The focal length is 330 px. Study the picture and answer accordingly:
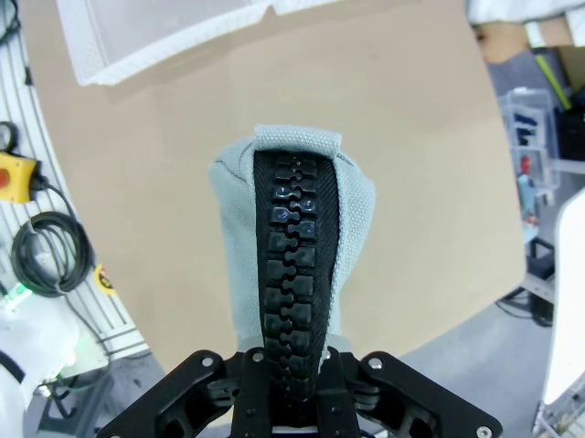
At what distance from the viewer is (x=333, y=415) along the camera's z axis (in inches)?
3.01

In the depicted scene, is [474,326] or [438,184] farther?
[474,326]

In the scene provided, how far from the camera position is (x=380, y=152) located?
15.59 inches

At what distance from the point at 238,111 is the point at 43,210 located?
39.7cm

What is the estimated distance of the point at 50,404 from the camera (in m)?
1.012

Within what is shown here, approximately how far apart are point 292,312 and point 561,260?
0.680 m

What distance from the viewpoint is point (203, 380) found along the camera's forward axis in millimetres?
95

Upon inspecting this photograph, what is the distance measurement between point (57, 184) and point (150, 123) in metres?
0.265

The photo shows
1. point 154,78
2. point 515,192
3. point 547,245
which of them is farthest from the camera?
point 547,245

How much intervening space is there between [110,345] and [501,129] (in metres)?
0.758

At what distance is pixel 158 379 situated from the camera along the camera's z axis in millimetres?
1331

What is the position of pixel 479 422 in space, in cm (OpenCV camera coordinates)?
(5.0, 5.3, 6.8)

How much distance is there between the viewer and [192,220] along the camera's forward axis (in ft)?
1.238

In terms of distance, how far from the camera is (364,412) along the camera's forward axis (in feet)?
0.326

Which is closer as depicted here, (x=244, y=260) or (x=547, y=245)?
(x=244, y=260)

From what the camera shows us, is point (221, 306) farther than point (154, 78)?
Yes

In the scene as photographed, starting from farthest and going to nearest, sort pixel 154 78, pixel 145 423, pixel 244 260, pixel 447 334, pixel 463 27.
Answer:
pixel 447 334 > pixel 463 27 > pixel 154 78 > pixel 244 260 > pixel 145 423

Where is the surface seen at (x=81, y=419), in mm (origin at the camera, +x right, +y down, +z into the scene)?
(-854, 786, 984)

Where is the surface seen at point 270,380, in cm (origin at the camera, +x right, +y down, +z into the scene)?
(-0.7, 4.5, 8.9)

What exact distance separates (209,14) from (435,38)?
0.969 feet

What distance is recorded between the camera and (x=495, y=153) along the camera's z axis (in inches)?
16.68

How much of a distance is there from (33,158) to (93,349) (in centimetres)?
36.1

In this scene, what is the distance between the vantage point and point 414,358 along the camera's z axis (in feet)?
5.252
